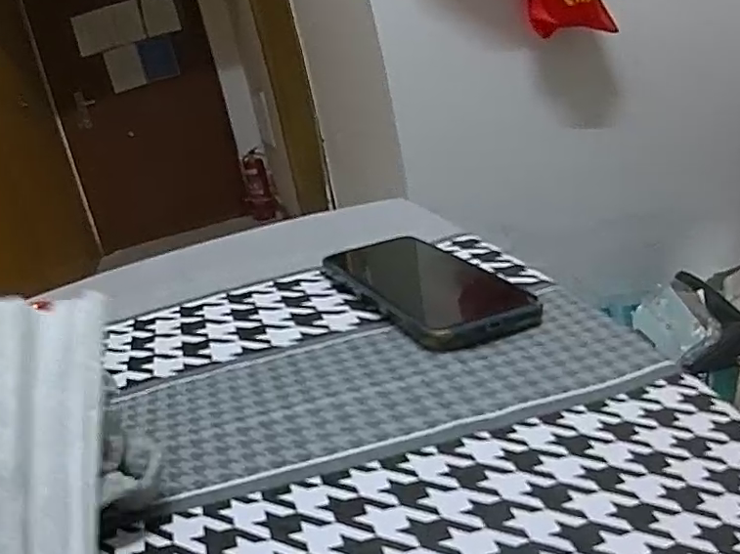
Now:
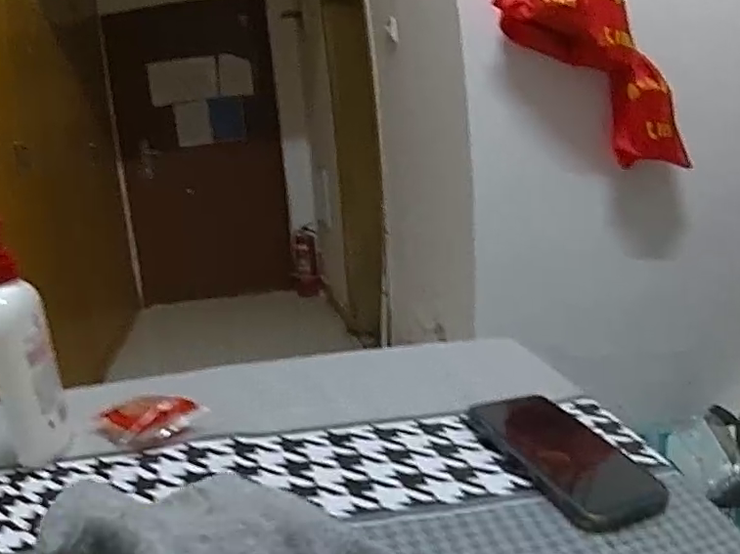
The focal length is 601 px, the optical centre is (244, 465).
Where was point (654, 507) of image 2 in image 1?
[525, 321]
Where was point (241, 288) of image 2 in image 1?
[197, 221]
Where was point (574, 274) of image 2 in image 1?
[508, 150]
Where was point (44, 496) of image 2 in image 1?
out of view
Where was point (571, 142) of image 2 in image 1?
[484, 19]
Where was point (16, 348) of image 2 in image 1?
out of view
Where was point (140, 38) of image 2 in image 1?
out of view
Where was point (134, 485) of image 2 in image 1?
out of view
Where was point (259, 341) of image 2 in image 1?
hidden
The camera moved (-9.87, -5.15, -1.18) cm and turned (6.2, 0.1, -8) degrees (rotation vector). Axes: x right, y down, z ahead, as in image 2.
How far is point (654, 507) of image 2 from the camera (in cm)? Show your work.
In image 1: (525, 321)
Lens distortion: too large to triangulate
Estimated depth ≈ 31.0 cm
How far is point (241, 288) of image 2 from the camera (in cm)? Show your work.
In image 1: (197, 221)
Lens distortion: too large to triangulate
Estimated depth ≈ 391.1 cm
